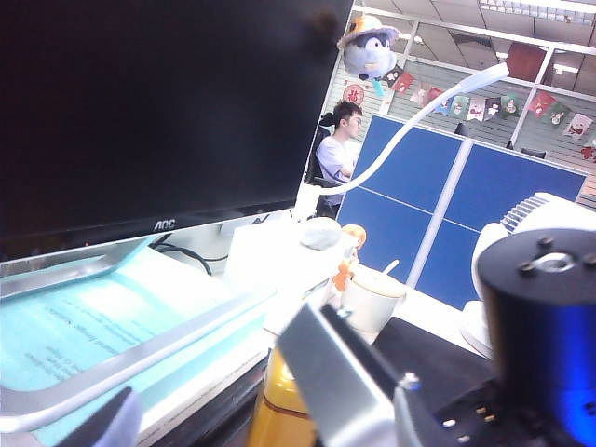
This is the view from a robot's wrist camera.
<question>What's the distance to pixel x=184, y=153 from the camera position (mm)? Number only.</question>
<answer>337</answer>
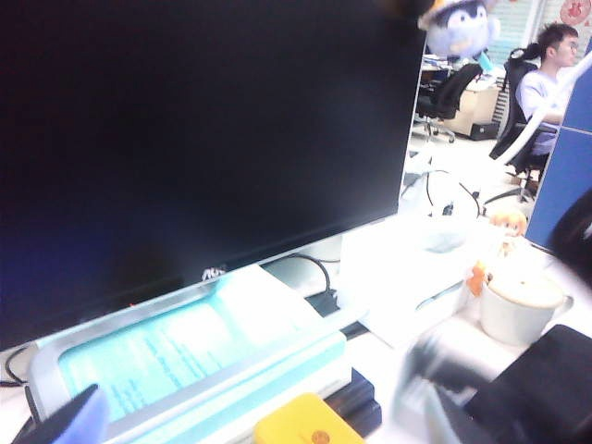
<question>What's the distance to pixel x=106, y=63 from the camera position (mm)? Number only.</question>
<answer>260</answer>
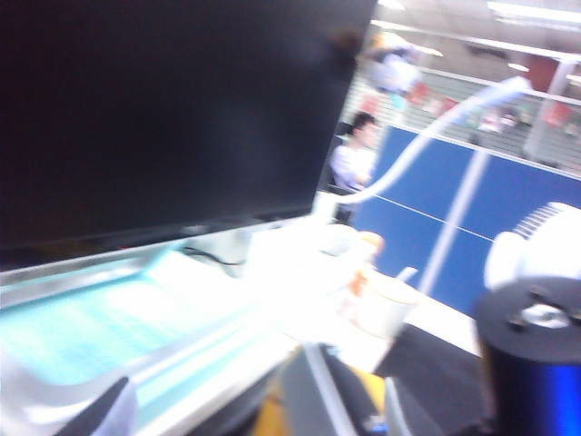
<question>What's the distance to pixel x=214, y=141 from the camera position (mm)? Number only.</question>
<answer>339</answer>
